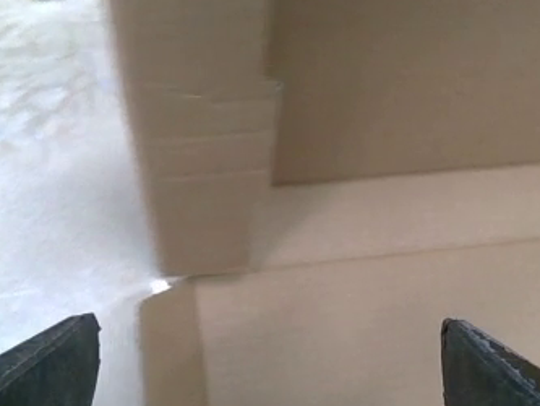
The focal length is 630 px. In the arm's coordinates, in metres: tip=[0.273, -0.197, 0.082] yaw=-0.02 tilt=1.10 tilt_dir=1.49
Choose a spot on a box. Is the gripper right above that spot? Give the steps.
Box: pixel (427, 96)
Spot straight below the gripper: (248, 351)
Offset right in the picture ~ 0.050 m
Offset up in the picture ~ 0.073 m
Picture right, in the arm's axes = (cos(yaw), sin(yaw)) = (cos(-0.02), sin(-0.02)) = (1.000, -0.020)
Picture up, in the arm's axes = (-sin(yaw), cos(yaw)) = (0.020, 1.000)
Move = offset right * picture right + offset up * picture up = 0.050 * (1.000, -0.020) + 0.073 * (0.020, 1.000) = (0.051, 0.072) m
Goal = tip + move = (0.273, -0.197) + (0.051, 0.072) = (0.324, -0.125) m
Length of the move = sqrt(0.051**2 + 0.072**2) = 0.088 m
Lined up (within 0.02 m)? 0.088 >= 0.02, so no
